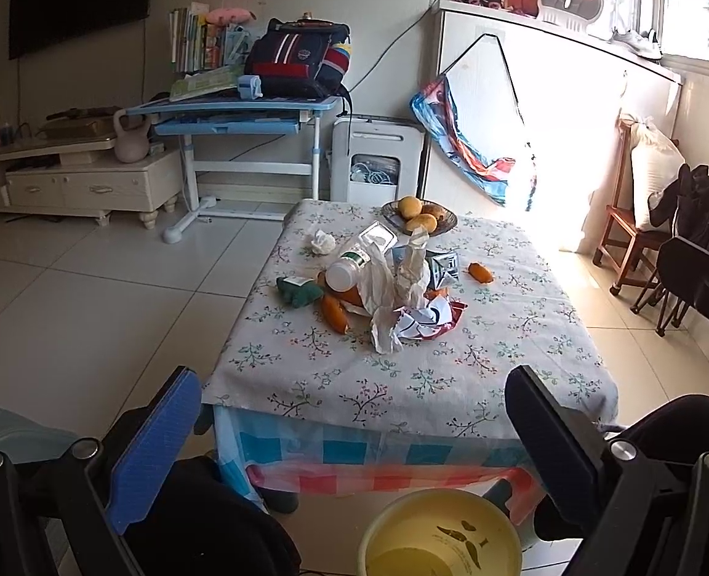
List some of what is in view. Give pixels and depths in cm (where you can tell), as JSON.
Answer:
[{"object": "white cabinet", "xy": [88, 177], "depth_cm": 138.2}, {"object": "wooden chair", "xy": [629, 239]}]

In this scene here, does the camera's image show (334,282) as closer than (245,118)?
Yes

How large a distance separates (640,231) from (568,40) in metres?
0.809

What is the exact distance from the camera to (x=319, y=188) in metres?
1.552

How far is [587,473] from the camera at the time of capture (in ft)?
0.215

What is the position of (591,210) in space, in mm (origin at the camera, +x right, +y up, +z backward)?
(1084, 337, -1468)

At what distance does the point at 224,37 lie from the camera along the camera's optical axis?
127.2 centimetres

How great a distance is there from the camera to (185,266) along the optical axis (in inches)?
52.56

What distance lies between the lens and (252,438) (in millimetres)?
454

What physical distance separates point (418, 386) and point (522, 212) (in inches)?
51.00

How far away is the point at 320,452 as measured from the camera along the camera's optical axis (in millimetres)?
473

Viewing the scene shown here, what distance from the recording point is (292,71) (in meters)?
1.068

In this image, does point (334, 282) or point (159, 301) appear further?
point (159, 301)

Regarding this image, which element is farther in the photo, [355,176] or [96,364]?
[355,176]

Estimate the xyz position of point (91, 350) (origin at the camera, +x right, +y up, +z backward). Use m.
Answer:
(-0.793, -0.203, -0.943)

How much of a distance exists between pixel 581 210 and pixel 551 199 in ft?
0.588

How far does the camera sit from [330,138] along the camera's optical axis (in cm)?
147.8

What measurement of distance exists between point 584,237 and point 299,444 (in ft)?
5.405
